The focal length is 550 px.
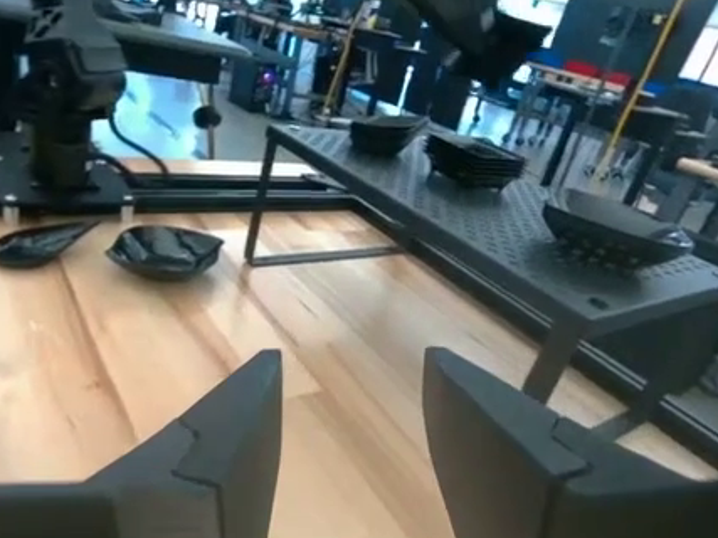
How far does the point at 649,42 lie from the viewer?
2.47 meters

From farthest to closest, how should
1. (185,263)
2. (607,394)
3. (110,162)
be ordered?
(110,162)
(607,394)
(185,263)

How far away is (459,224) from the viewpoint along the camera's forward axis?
353mm

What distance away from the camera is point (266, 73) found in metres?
4.69

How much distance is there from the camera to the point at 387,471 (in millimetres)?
336

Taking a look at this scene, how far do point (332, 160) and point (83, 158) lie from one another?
0.879 ft

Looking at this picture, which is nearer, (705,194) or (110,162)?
(110,162)

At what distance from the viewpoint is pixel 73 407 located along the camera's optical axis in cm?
30.7

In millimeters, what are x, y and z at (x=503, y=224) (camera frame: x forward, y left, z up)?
(379, -96, 30)

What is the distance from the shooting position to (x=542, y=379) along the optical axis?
0.971ft

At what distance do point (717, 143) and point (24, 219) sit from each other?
2970 mm

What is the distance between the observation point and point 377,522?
300mm

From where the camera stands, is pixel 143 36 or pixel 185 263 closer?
pixel 185 263

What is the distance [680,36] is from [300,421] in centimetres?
265.5

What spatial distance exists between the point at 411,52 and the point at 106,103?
417.4 cm

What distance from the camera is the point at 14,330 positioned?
351mm

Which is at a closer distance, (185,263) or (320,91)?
(185,263)

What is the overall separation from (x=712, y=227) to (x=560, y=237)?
2769mm

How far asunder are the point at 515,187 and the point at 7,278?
427 mm

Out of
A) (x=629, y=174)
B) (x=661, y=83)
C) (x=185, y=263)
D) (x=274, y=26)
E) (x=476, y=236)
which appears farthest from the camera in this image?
(x=274, y=26)

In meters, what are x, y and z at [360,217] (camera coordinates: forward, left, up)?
(0.736, 0.000, 0.068)

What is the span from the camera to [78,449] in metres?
0.28

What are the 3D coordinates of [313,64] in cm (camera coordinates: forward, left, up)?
(461.6, 39.5, 172.1)
